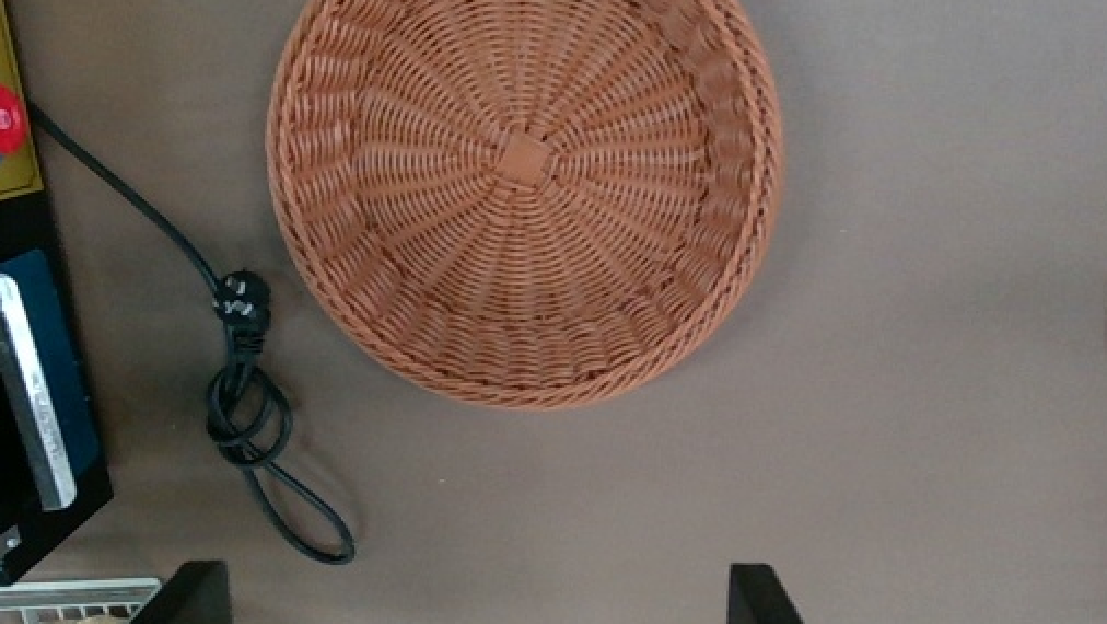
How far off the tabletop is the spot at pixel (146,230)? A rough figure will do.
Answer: 0 cm
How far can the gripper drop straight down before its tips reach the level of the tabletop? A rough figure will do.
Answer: 39 cm
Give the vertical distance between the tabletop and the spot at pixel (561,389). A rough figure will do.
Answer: 5 cm
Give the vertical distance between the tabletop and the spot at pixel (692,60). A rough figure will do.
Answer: 2 cm
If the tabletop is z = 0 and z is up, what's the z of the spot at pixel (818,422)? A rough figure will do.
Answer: 0 cm
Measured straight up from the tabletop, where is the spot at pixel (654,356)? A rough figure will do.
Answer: 5 cm
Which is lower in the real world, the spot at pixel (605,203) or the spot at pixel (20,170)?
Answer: The spot at pixel (605,203)
